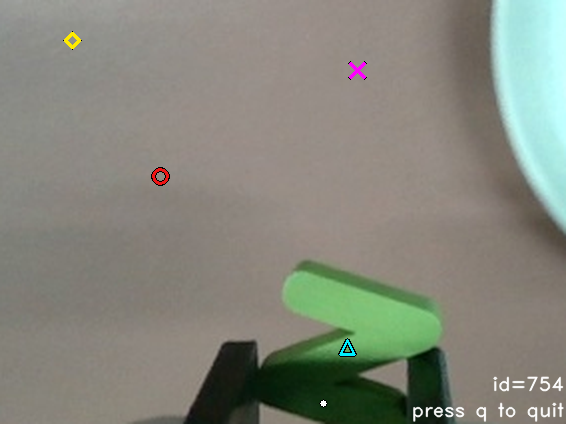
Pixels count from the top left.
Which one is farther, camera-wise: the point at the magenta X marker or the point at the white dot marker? the point at the magenta X marker
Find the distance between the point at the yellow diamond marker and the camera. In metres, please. 0.283 m
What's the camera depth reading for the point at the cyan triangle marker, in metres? 0.154 m
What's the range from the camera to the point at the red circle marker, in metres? 0.292 m
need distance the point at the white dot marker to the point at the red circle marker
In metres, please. 0.152 m
